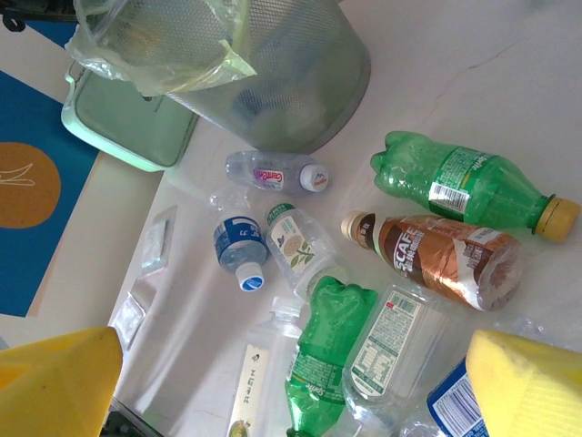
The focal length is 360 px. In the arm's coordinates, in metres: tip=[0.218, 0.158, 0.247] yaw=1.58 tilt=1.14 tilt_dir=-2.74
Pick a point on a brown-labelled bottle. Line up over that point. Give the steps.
Brown-labelled bottle: at (441, 256)
Spot straight below the gripper: (507, 398)
Gap right in the picture ~ -0.006 m
Gap up in the picture ~ 0.089 m
Picture right, in the arm's axes = (cos(yaw), sin(yaw)) = (cos(1.58), sin(1.58)) = (-0.009, 1.000)
Picture up, in the arm's axes = (-sin(yaw), cos(yaw)) = (-1.000, -0.009)
Move = gap right * picture right + gap up * picture up = -0.006 * (-0.009, 1.000) + 0.089 * (-1.000, -0.009) = (-0.089, -0.007) m
Target = tip + move = (0.218, 0.158) + (-0.089, -0.007) = (0.129, 0.151) m
Length of the move = sqrt((-0.089)**2 + (-0.007)**2) = 0.089 m
Lined up already (within 0.02 m)? 0.089 >= 0.02, so no
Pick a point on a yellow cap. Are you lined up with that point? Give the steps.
Yellow cap: at (557, 218)
Spot straight below the gripper: (507, 398)
Gap right in the picture ~ 0.067 m
Gap up in the picture ~ 0.106 m
Picture right, in the arm's axes = (cos(yaw), sin(yaw)) = (cos(1.58), sin(1.58)) = (-0.009, 1.000)
Picture up, in the arm's axes = (-sin(yaw), cos(yaw)) = (-1.000, -0.009)
Move = gap right * picture right + gap up * picture up = 0.067 * (-0.009, 1.000) + 0.106 * (-1.000, -0.009) = (-0.107, 0.066) m
Target = tip + move = (0.218, 0.158) + (-0.107, 0.066) = (0.111, 0.224) m
Length of the move = sqrt((-0.107)**2 + 0.066**2) = 0.126 m
Lined up (within 0.02 m)? 0.126 >= 0.02, so no
